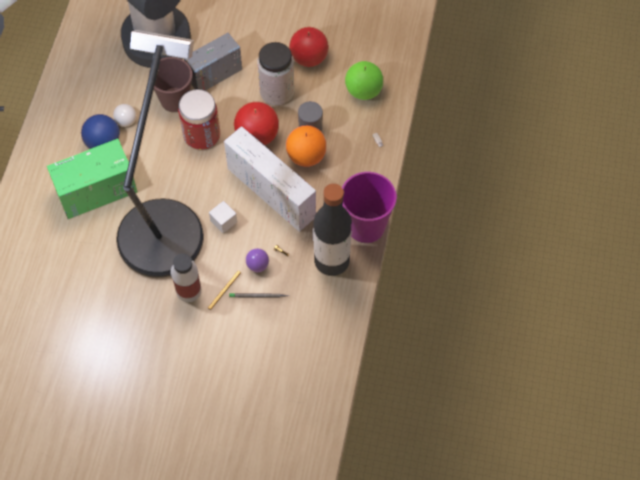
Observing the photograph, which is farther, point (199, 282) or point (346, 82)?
point (346, 82)

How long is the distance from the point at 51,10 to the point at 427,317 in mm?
1279

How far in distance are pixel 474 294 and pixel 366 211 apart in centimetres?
79.9

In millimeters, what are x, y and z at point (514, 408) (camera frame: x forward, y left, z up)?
(2689, -426, -369)

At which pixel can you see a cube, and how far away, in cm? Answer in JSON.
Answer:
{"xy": [223, 217], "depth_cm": 204.6}

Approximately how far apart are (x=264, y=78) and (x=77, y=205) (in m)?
0.386

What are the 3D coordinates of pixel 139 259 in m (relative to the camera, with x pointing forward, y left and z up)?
(2.026, 0.298, -0.032)

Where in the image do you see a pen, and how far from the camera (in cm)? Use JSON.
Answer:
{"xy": [256, 295], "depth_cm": 200.8}

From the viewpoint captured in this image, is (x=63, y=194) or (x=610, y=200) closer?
(x=63, y=194)

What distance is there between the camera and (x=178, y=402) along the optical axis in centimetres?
193.2

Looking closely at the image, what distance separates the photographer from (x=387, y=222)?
2.023 metres

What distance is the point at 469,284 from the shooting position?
111.24 inches

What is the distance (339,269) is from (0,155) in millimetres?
1285

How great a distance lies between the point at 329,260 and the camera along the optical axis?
198.1 cm

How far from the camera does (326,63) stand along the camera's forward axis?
2.228m

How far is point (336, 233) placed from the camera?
190.4 centimetres

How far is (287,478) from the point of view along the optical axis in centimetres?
187.6

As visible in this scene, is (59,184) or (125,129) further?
(125,129)

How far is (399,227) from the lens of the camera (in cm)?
289.3
